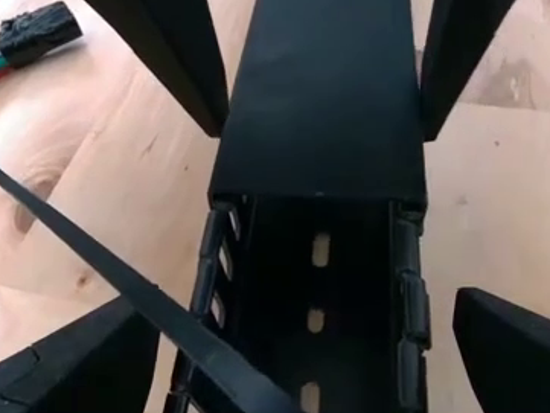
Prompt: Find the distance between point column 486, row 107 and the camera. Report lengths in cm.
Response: It's 19.5 centimetres away.

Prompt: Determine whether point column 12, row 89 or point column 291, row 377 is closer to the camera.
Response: Point column 291, row 377, I think.

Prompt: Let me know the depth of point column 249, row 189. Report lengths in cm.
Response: That's 11.5 centimetres.

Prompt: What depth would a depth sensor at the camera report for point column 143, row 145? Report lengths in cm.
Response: Close to 19.6 centimetres.

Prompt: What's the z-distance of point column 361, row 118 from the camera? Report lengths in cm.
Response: Maybe 12.5 centimetres.

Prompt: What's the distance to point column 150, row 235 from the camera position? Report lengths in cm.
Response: It's roughly 17.0 centimetres from the lens.

